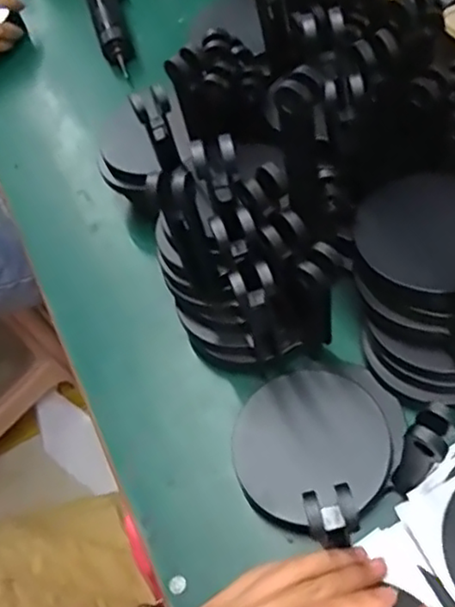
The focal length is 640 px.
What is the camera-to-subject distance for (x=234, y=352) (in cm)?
45.2

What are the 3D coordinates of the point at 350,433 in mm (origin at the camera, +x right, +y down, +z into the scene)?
(80, 84, 424)

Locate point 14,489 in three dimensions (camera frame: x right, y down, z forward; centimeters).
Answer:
(-39.9, 34.7, 124.1)

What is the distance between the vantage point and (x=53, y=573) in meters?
0.960

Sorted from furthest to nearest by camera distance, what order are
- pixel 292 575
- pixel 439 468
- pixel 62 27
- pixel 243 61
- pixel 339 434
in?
pixel 62 27 → pixel 243 61 → pixel 339 434 → pixel 439 468 → pixel 292 575

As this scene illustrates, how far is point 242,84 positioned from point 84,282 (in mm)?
212

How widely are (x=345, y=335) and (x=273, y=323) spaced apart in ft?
0.179

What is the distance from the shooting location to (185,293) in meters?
0.450

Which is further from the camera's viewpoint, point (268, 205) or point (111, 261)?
point (111, 261)

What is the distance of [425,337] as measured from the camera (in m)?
0.413

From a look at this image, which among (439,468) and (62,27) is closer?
(439,468)

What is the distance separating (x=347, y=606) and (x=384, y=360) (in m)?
0.165

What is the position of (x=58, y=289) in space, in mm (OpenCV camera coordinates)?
(-143, -12, 548)

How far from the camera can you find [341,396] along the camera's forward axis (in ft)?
1.433

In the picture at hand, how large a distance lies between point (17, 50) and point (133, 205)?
0.297 metres

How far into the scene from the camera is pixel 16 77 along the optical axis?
73.1 centimetres

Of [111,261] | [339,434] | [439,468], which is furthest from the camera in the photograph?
[111,261]

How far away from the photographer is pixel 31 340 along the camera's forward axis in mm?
1146

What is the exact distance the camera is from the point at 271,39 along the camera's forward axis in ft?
1.610

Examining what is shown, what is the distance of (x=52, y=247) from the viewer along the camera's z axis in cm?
57.3

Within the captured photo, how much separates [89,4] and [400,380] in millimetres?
575

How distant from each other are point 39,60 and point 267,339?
1.633 feet

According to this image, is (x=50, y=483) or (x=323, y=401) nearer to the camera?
(x=323, y=401)
